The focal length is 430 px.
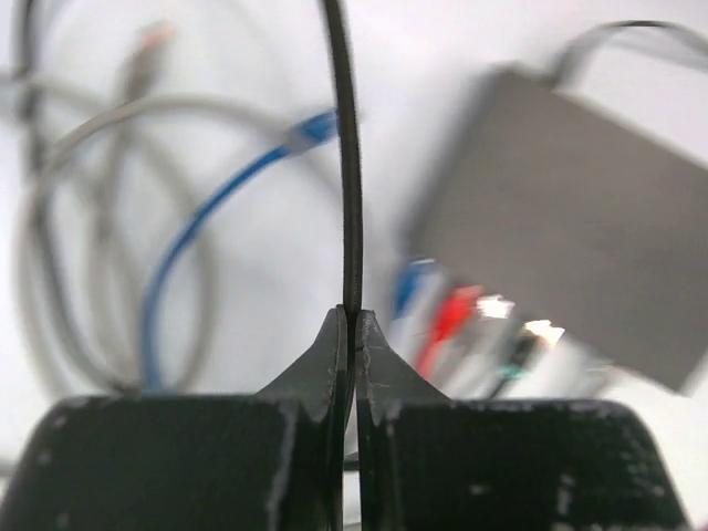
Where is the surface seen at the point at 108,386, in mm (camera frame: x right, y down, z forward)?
(-154, 73, 265)

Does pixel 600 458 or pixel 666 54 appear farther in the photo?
pixel 666 54

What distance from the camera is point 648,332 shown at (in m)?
0.209

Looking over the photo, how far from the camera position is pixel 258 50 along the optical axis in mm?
225

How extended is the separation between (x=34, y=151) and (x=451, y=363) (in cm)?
26.2

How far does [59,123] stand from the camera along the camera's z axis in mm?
239

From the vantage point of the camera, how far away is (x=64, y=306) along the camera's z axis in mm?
259

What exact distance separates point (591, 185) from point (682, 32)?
8.9 cm

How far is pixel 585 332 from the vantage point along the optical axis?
0.211 metres

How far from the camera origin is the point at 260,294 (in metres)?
0.248

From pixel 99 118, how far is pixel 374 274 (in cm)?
17.3

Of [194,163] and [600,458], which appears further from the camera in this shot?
[194,163]

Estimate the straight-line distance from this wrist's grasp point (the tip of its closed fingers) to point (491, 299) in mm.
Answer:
93

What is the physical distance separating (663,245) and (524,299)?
0.224ft

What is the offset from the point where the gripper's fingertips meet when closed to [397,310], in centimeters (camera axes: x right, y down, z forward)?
(2.3, 0.5, 8.4)

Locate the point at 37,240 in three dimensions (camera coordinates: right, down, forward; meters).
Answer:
(-0.189, -0.017, 0.253)

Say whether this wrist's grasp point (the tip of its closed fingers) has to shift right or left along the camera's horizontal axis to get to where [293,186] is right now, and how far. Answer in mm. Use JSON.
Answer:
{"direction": "left", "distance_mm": 33}

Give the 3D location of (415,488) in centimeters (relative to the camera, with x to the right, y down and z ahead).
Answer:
(0.4, 1.5, 3.0)

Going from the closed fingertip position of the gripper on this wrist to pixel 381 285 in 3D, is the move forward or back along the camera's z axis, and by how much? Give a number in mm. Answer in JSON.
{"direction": "forward", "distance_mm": 91}

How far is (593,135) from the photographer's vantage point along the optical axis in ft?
0.644

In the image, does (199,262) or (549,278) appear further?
(199,262)

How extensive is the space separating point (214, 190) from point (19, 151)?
0.116 m

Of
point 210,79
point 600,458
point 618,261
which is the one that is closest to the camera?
point 600,458

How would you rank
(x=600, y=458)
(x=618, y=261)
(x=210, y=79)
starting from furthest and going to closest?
(x=210, y=79), (x=618, y=261), (x=600, y=458)

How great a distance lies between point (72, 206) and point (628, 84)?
30.7 centimetres

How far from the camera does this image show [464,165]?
203 mm

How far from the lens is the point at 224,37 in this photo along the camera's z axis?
8.88 inches
